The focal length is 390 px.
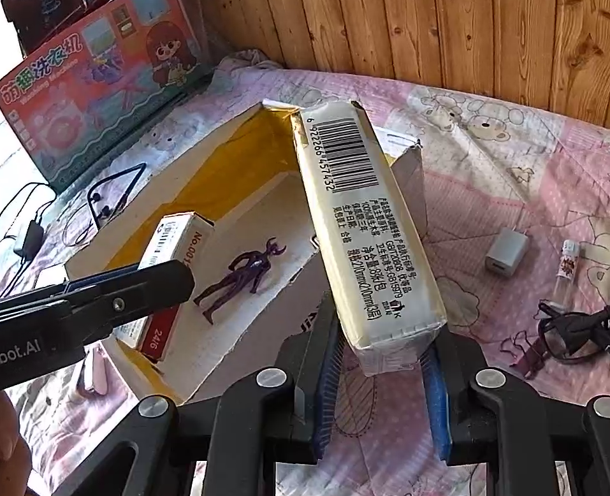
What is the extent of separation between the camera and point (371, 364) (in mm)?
99

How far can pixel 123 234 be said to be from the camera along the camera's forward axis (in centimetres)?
39.2

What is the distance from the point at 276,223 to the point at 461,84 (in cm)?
36.9

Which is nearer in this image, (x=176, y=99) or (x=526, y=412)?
(x=526, y=412)

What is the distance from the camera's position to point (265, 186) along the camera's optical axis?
513 millimetres

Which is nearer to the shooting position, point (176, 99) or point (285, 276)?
point (285, 276)

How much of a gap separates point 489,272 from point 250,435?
33.9 centimetres

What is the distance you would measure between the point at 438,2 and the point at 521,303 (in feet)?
1.44

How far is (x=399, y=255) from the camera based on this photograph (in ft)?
0.31

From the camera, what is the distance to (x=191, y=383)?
1.209 feet

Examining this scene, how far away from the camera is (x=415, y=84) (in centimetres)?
58.8

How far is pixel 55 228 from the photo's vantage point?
63.4 centimetres

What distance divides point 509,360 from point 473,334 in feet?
0.13

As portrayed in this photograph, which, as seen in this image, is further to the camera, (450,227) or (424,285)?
(450,227)

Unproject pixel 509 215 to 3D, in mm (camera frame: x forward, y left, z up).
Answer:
(383, -220, 32)

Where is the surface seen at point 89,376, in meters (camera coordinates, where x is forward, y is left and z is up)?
(0.382, 0.250, -0.149)

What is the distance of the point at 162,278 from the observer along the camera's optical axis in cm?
15.8

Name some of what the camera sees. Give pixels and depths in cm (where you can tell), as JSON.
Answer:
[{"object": "cream tissue pack", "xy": [367, 229], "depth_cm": 9.6}, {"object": "wood-panelled wall", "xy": [570, 31], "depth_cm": 36.4}, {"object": "small vial", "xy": [567, 268], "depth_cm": 31.3}, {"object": "grey charger", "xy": [507, 250], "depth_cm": 34.0}, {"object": "cable", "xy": [29, 229]}]
